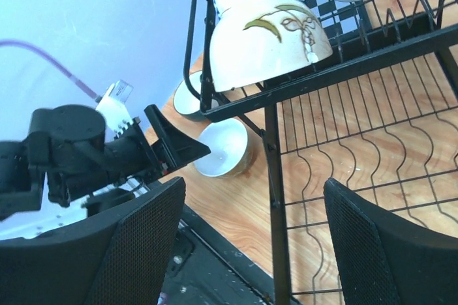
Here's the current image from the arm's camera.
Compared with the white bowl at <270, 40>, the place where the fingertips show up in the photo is lower.
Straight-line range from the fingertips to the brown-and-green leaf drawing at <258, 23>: 135 mm.
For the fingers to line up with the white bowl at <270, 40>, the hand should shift 10 mm right.
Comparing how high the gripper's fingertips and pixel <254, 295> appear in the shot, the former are higher.
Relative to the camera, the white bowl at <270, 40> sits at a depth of 217 mm.
